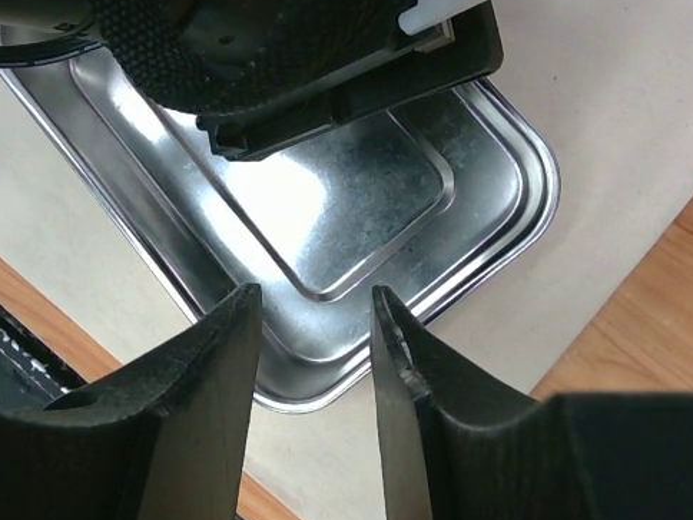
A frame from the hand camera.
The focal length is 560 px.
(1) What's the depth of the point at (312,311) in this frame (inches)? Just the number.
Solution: 10.9
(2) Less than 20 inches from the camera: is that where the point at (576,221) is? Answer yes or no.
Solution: yes
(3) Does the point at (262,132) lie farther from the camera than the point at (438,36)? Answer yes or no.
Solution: yes
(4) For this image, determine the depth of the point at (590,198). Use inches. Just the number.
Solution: 9.6
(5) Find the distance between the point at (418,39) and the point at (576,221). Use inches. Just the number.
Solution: 5.7
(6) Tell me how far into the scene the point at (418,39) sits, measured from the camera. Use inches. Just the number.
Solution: 5.3
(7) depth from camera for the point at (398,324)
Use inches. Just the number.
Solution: 4.4
